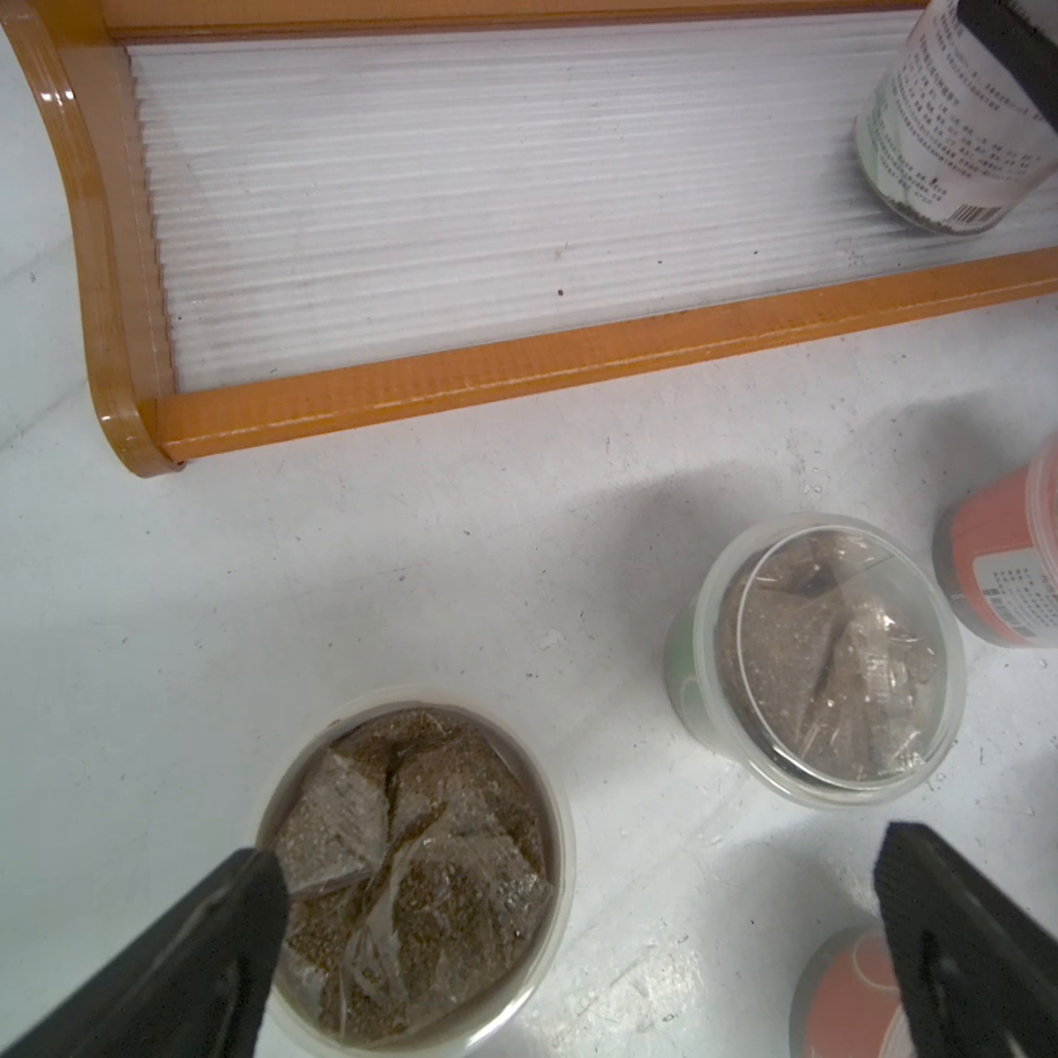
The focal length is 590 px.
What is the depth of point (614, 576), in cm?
22.3
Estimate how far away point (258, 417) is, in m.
0.20
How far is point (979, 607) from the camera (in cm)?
23.2
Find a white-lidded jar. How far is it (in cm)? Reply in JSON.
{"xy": [960, 145], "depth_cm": 22.8}
